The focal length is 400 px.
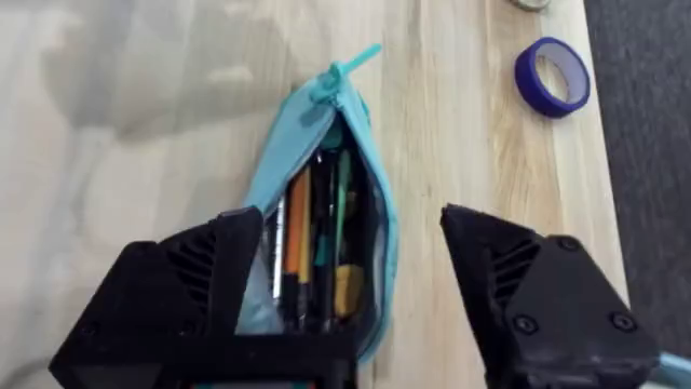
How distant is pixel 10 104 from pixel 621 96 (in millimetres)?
2368

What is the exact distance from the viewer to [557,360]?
0.372 feet

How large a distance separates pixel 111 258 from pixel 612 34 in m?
2.55

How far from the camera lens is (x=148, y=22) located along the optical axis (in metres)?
0.33

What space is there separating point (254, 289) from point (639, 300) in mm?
1940

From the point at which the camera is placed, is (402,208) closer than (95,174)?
No

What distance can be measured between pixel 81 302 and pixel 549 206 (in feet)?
1.45

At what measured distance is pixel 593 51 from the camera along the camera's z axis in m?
2.00

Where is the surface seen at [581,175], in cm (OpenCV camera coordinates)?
(27.6, -1.6, 47.1)

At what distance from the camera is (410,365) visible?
337mm

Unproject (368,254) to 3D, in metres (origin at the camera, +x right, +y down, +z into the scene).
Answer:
(0.013, 0.046, 0.281)

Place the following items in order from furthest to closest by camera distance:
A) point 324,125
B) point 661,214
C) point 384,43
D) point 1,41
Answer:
point 661,214 > point 384,43 > point 1,41 > point 324,125

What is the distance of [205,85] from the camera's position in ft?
1.10

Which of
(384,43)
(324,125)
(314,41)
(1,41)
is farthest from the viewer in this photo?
(384,43)

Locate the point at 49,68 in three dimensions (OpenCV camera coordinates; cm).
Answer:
(-22.5, -9.0, 29.4)

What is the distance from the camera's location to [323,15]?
39.6 centimetres

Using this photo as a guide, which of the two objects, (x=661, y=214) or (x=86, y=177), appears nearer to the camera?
(x=86, y=177)

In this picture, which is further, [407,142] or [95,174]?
[407,142]

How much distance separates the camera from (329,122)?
26.5cm

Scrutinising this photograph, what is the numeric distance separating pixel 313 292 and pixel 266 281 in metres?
0.04

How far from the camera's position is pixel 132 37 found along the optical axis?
12.68 inches

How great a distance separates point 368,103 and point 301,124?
0.12 metres

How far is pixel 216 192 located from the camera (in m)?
0.32
